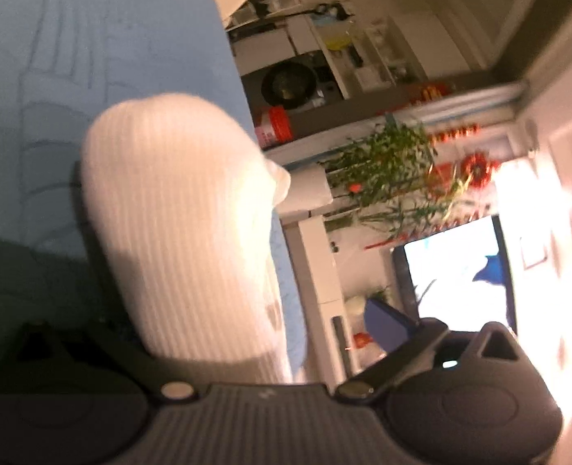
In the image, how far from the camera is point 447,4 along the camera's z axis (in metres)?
2.140

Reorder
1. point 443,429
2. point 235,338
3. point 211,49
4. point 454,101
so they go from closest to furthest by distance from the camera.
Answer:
point 443,429, point 235,338, point 211,49, point 454,101

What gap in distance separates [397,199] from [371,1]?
6.898 ft

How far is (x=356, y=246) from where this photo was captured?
2.362 m

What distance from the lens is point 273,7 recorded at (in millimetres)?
1941

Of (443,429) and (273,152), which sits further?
(273,152)

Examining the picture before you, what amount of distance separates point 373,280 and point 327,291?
604 millimetres

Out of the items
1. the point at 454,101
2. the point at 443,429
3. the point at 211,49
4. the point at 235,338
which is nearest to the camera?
the point at 443,429

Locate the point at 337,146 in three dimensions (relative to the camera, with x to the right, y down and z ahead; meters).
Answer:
(0.374, -0.616, 2.101)

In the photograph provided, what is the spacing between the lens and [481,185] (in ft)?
6.850

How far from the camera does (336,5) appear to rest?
6.966ft

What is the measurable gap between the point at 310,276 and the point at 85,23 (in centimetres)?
187.2

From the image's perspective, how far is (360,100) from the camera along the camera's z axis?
2148 millimetres

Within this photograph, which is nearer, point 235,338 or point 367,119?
point 235,338

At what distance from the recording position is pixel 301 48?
2174 millimetres

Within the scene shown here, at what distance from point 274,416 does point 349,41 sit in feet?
10.064

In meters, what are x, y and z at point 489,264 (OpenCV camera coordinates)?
(1.667, 0.257, 2.041)

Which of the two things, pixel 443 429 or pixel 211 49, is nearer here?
pixel 443 429

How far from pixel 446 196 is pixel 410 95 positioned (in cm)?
86.9

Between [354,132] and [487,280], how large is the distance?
159.9 centimetres

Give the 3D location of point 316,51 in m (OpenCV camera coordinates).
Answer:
(0.272, -1.492, 2.170)

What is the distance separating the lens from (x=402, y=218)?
2.205m

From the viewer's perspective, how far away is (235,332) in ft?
0.317
